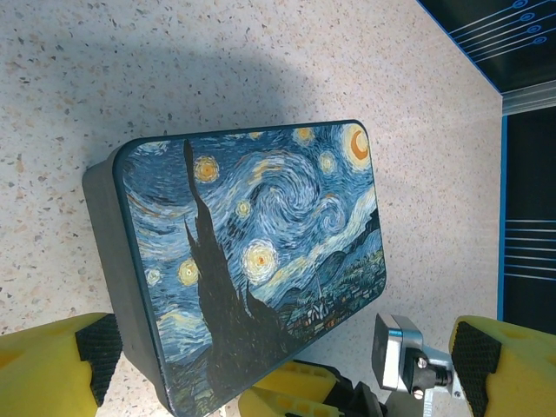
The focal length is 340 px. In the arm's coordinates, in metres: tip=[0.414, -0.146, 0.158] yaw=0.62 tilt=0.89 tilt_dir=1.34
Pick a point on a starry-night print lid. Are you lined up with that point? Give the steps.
Starry-night print lid: pixel (261, 261)
Spot straight below the gripper: (172, 295)
Error right in the image ≈ 0.048 m
Error up in the image ≈ 0.012 m
Image right, in the arm's axes = (cos(yaw), sin(yaw)) = (cos(0.62), sin(0.62)) = (0.814, 0.581)
Image up, in the arm's axes = (-sin(yaw), cos(yaw)) = (-0.581, 0.814)
Move = error right · image right + error up · image up = 0.048 · (0.814, 0.581) + 0.012 · (-0.581, 0.814) = (0.032, 0.038) m
Goal = tip + move = (0.414, -0.146) + (0.032, 0.038) = (0.446, -0.108) m
Distance to move = √(0.032² + 0.038²) = 0.050 m
Lined up (within 0.02 m)? 0.050 ≥ 0.02, so no
